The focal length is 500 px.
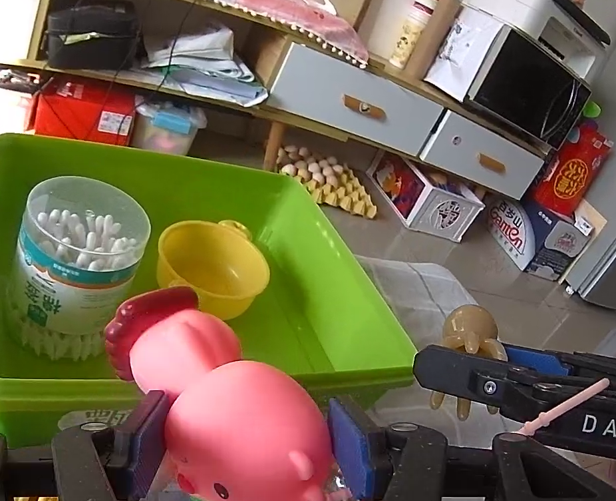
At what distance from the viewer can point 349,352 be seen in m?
0.348

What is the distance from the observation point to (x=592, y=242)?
1726 millimetres

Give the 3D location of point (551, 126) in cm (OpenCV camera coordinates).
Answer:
(78.7, -40.6, 143.4)

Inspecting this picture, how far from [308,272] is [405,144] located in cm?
104.5

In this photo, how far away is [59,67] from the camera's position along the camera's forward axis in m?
0.908

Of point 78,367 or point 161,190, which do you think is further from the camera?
point 161,190

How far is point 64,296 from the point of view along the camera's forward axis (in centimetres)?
22.3

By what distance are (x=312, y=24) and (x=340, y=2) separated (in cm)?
30.0

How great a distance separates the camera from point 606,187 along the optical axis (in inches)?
66.24

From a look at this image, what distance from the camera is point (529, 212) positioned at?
1.693 metres

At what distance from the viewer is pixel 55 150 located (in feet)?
1.010

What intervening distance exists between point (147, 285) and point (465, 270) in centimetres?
129.9

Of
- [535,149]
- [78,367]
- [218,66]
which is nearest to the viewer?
[78,367]

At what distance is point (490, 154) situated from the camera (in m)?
1.456

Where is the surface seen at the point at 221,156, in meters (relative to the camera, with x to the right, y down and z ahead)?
(-0.234, -0.258, 1.337)

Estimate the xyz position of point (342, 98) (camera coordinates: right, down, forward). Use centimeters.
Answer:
(9.1, -37.9, 120.9)

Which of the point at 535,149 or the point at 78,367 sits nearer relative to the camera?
the point at 78,367

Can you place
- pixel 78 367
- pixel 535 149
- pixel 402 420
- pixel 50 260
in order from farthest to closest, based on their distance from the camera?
pixel 535 149 > pixel 402 420 > pixel 78 367 > pixel 50 260

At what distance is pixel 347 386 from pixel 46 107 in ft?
3.366

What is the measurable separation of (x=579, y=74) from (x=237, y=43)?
1.053 m

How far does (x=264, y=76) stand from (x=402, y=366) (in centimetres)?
101.7

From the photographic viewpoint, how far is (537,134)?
4.719ft
